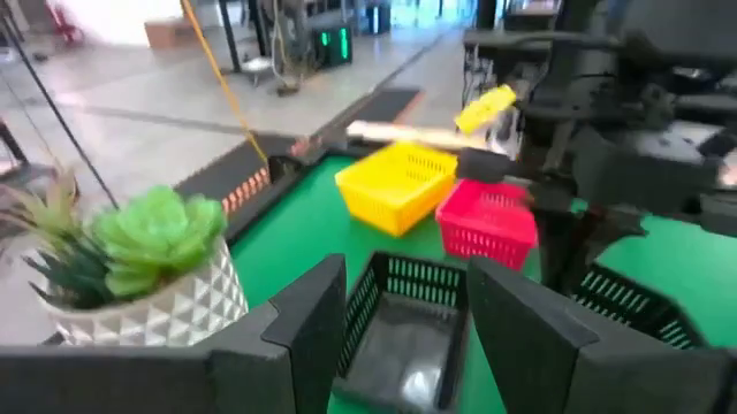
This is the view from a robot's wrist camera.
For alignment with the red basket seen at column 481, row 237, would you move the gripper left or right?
Looks like right.
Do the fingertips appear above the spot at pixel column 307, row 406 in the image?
Yes.
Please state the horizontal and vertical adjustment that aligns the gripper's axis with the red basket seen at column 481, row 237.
Shift 11.2 cm right and 11.5 cm down.
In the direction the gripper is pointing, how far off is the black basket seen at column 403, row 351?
I'd say 18.7 cm.
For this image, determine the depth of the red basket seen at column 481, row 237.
Maybe 41.8 cm.
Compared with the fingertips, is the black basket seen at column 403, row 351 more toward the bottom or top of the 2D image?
The black basket seen at column 403, row 351 is closer to the bottom edge than the fingertips.
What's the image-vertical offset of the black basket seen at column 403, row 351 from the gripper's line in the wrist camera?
About 18.8 cm down.
